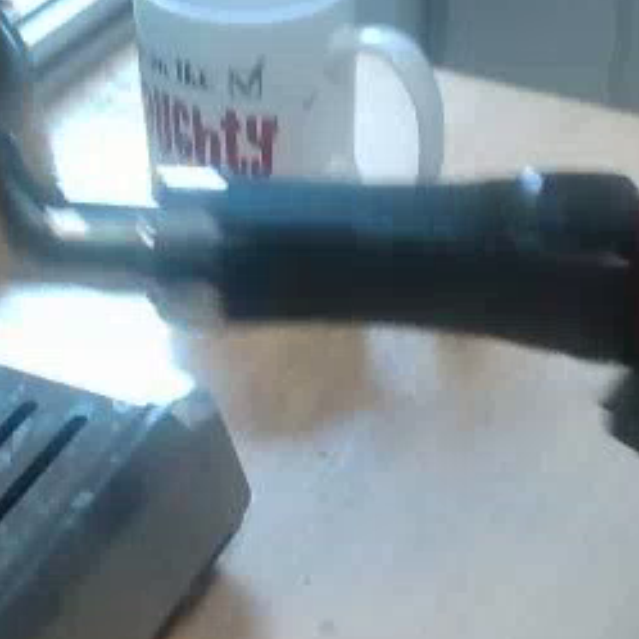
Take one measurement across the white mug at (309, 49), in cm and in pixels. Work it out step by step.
True span ≈ 10.1 cm
Edges: (138, 47), (418, 51)
Span in pixels = sqrt((418 - 138)^2 + (51 - 47)^2) = 280 px
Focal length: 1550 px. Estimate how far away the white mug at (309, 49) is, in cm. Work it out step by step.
Distance from the camera = focal length * true span / span in pixels = 1550 * 10.1 / 280 = 55.9 cm
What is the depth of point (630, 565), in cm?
46.1
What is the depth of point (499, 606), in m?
0.447
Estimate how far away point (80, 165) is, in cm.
63.2
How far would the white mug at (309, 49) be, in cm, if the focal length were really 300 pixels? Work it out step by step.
Distance from the camera = focal length * true span / span in pixels = 300 * 10.1 / 280 = 10.8 cm
